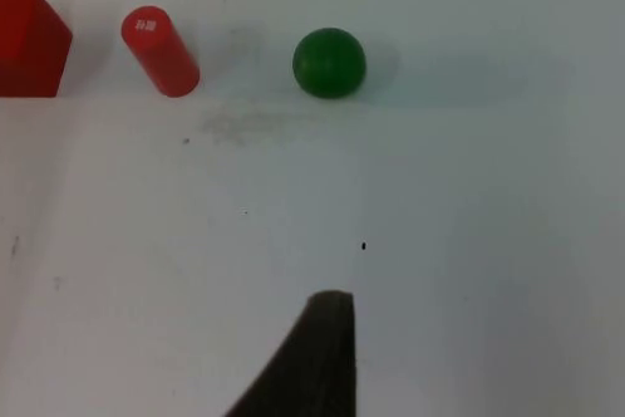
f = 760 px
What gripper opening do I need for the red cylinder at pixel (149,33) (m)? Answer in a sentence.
For the red cylinder at pixel (149,33), the width is 0.028 meters.

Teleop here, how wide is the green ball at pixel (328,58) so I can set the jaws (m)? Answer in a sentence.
To grasp the green ball at pixel (328,58), the gripper must open about 0.044 meters.

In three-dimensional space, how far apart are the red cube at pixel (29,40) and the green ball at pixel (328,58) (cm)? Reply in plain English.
Straight-line distance, the red cube at pixel (29,40) to the green ball at pixel (328,58): 18.2 centimeters.

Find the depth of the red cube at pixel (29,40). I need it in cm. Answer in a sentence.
The camera is separated from the red cube at pixel (29,40) by 46.6 centimeters.

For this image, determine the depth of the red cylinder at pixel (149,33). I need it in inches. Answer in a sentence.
The camera is separated from the red cylinder at pixel (149,33) by 17.3 inches.

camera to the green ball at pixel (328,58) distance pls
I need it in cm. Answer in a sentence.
From the lens, the green ball at pixel (328,58) is about 45.2 centimeters away.

